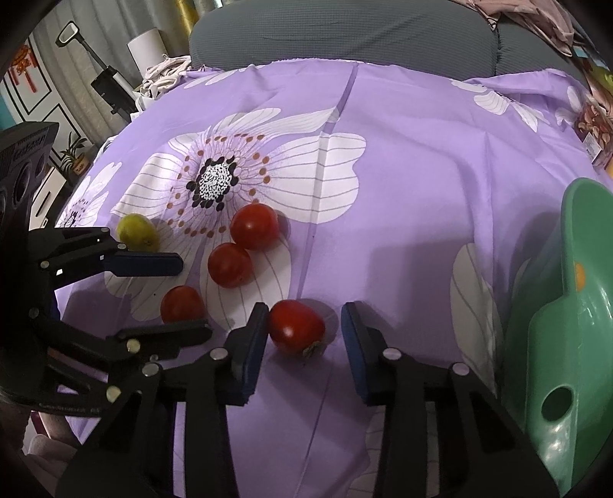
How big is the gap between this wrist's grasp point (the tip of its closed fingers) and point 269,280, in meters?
0.035

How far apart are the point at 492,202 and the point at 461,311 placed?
0.391 feet

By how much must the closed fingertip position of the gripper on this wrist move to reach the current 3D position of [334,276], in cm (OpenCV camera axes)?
(1.4, -2.2, 0.4)

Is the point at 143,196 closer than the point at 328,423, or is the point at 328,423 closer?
the point at 328,423

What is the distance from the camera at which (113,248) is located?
0.381ft

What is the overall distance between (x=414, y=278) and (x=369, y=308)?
0.028 meters

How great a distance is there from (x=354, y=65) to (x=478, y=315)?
16.64 inches

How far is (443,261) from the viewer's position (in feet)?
0.346

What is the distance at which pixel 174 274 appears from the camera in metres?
0.154

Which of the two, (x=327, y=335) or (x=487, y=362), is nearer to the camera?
(x=487, y=362)

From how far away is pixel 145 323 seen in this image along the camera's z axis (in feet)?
0.446

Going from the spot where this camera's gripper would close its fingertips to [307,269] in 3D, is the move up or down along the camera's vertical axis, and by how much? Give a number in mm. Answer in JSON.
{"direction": "up", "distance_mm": 25}

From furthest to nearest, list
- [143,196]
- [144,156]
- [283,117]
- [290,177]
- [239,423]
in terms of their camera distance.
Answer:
[144,156] > [283,117] > [143,196] > [290,177] > [239,423]

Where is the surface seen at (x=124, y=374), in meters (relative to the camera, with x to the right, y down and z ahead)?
(-0.082, 0.055, 0.070)

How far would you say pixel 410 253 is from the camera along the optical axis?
117 mm

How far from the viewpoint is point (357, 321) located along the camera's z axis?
98 mm

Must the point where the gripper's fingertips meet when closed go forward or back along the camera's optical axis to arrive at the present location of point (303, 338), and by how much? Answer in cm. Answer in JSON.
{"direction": "back", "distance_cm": 2.3}

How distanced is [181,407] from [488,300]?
0.194 meters

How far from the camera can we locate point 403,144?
15.0cm

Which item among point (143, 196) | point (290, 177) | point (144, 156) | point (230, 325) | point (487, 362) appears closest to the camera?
point (487, 362)

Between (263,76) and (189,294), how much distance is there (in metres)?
0.384

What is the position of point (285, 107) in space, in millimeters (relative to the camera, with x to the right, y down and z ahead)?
(-26, -166, 236)

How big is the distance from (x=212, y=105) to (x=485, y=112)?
395 millimetres

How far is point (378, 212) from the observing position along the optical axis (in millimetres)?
136

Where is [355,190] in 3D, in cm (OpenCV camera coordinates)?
(3.1, -3.9, 14.7)

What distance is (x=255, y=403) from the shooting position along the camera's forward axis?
104 millimetres

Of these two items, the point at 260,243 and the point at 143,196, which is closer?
the point at 260,243
